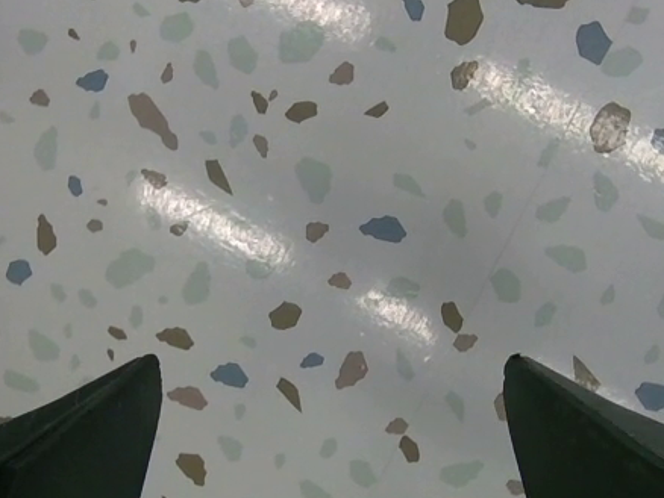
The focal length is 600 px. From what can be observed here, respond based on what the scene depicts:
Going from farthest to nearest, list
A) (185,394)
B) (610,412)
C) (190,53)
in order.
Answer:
(185,394), (190,53), (610,412)

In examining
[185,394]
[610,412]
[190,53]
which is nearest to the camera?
[610,412]

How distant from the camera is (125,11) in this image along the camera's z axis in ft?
0.88

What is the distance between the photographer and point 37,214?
0.29 meters

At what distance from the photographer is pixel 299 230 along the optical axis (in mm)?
267

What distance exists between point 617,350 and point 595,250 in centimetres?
4.4

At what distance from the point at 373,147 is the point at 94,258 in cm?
14.5

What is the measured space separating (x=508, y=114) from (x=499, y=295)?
7.4 cm

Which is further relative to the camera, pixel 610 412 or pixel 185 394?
pixel 185 394

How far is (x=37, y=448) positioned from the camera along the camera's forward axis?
0.285ft

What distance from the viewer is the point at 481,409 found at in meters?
0.26

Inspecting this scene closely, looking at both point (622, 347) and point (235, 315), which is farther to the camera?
point (235, 315)

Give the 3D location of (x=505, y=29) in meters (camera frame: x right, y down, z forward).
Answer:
(0.067, -0.085, 0.238)

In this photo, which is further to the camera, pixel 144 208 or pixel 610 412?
pixel 144 208

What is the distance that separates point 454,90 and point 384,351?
0.12m

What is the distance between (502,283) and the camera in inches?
9.90

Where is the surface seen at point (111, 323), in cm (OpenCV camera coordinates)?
(-10.9, 3.7, 29.4)

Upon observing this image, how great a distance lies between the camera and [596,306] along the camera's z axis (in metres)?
0.24

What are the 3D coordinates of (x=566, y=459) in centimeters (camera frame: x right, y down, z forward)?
(4.3, 3.9, 10.7)

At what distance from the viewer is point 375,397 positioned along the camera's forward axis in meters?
0.27

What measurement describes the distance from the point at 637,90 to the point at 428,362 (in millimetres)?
137

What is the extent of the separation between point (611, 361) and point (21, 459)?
23.1 centimetres

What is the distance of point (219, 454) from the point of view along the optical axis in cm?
29.3
